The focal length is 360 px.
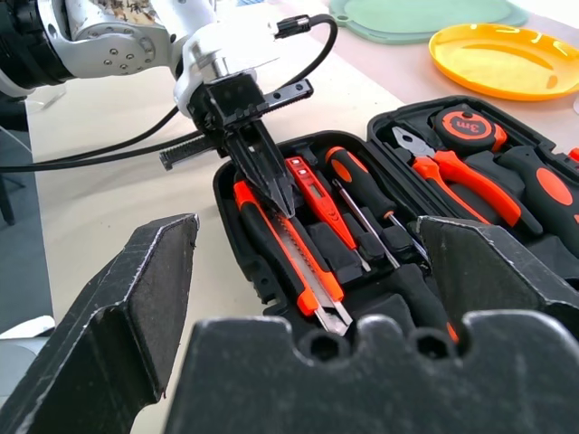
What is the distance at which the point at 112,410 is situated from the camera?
6.0cm

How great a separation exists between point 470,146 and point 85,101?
0.417m

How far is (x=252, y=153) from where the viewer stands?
25.3 cm

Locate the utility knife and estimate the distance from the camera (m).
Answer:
(289, 249), 0.241 m

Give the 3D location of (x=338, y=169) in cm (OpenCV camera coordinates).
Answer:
(4.4, -4.0, 30.3)

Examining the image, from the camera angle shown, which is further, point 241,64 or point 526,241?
point 526,241

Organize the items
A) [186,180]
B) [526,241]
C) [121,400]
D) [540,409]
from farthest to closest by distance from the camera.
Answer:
[186,180], [526,241], [121,400], [540,409]

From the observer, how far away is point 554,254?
241 millimetres

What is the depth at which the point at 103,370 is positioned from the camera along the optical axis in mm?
58

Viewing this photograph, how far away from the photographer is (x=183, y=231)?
90 mm

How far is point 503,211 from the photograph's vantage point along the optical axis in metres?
0.269

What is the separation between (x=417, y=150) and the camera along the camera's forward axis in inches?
12.42

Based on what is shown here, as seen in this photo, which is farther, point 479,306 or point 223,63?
point 223,63

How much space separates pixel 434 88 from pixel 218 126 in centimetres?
31.6

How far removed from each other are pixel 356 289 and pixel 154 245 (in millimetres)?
188

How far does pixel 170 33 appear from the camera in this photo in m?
0.253

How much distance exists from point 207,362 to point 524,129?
0.376m

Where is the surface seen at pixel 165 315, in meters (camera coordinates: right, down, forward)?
(-0.025, 0.020, 0.073)
